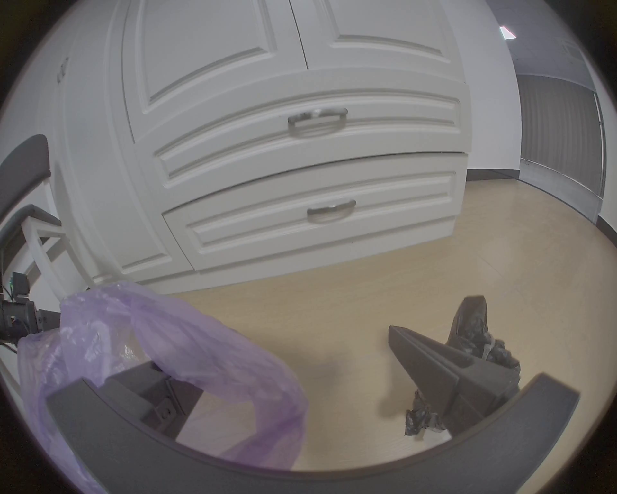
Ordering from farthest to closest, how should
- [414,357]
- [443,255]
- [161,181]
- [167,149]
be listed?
[443,255]
[161,181]
[167,149]
[414,357]

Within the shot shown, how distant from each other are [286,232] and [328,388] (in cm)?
31.9

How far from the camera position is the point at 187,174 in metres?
0.282

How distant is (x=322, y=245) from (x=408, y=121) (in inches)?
13.56

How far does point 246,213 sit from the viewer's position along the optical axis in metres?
0.352

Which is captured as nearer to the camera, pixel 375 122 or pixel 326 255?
pixel 375 122

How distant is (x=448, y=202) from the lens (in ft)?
1.200

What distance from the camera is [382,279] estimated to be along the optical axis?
1.224 ft

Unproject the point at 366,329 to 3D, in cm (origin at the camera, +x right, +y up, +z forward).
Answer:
(10.9, -15.2, 28.3)

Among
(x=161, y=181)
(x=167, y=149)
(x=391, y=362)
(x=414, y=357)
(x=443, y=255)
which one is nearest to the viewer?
(x=414, y=357)

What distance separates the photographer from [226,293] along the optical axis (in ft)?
1.447

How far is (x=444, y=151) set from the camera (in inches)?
11.32

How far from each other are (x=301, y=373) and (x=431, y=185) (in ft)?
1.617

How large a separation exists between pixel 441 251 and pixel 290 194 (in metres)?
0.443

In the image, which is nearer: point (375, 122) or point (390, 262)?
point (375, 122)

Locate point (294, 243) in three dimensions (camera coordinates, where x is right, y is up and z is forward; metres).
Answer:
(-0.034, 0.010, 0.399)

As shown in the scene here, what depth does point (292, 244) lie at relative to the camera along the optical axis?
15.75 inches

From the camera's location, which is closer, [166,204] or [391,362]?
[391,362]

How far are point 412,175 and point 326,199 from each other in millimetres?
213

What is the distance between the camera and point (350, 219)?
0.377m

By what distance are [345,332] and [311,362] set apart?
8.3 centimetres

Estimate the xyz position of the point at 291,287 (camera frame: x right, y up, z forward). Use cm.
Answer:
(-4.4, -10.1, 41.7)

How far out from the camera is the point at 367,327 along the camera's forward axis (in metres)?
0.285
